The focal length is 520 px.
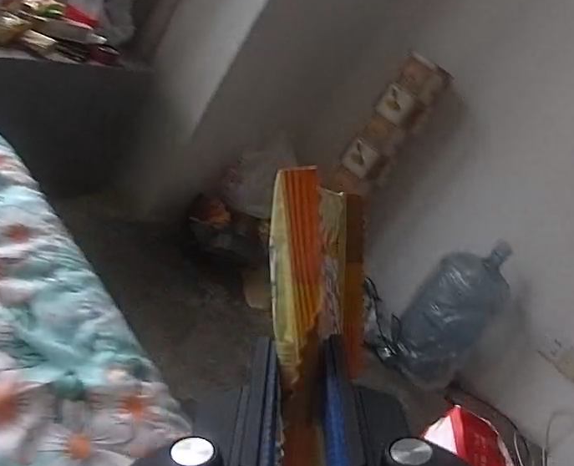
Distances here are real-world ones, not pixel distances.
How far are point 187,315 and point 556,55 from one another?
1.343 meters

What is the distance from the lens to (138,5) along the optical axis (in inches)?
52.95

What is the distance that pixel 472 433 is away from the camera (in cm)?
26.7

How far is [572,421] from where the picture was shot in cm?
147.9

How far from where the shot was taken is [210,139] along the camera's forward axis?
1439 mm

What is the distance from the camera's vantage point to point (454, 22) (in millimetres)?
1549

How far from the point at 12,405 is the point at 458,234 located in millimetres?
1551

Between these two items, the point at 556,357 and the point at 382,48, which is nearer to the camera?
the point at 556,357

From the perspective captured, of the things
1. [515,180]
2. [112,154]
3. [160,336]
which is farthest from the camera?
[515,180]

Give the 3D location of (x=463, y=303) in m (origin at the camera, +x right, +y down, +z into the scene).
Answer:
(0.507, 0.203, 1.413)

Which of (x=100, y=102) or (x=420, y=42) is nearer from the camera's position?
(x=100, y=102)

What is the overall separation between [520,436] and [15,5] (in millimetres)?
1940

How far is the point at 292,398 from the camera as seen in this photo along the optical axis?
0.345ft

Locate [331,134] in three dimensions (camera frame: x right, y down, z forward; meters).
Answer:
(0.157, -0.348, 1.801)

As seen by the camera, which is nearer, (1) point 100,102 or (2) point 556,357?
(1) point 100,102

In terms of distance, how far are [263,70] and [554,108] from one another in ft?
2.980

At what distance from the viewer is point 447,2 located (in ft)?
5.080

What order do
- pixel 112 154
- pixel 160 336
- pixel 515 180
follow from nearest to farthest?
pixel 160 336 < pixel 112 154 < pixel 515 180

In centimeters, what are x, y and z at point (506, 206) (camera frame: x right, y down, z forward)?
(70.1, -8.4, 154.0)

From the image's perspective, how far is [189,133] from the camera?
1.378 m

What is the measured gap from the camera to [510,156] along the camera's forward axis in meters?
1.518

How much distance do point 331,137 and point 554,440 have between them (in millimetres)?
1340

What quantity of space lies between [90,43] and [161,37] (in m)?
0.341
